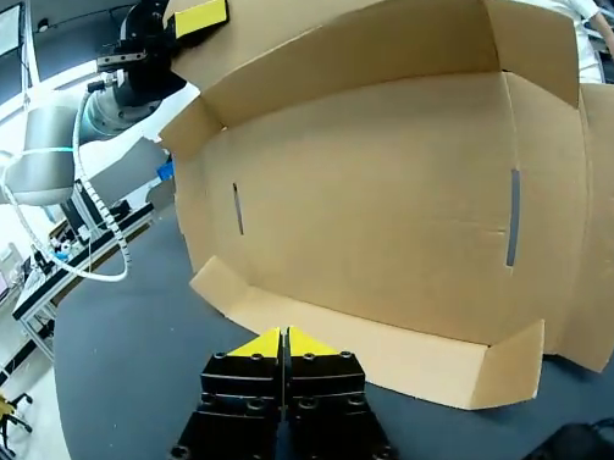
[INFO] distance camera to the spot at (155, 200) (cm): 148.8
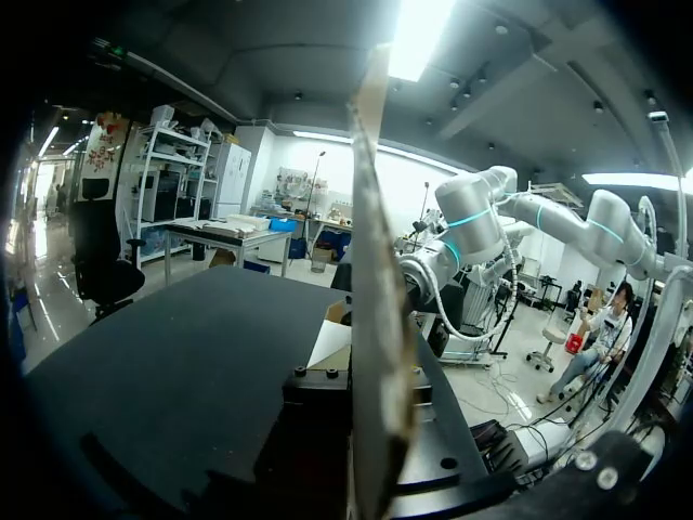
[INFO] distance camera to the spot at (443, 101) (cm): 280.2
